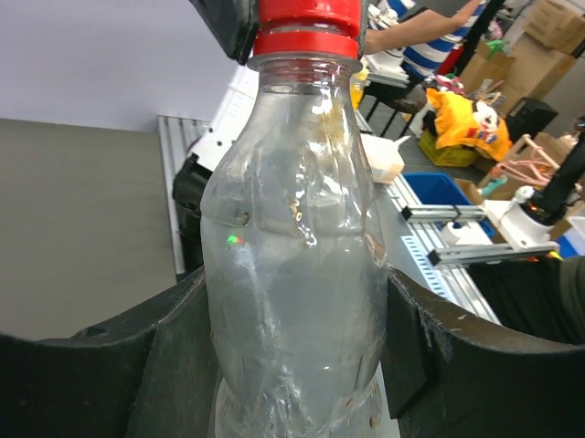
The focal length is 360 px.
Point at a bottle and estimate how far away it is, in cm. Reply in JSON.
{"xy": [295, 253], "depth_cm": 9.1}
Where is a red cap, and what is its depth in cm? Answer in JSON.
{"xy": [342, 14], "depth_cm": 9.1}
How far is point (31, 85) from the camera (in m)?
0.612
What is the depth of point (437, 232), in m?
0.836
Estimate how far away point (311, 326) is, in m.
0.096
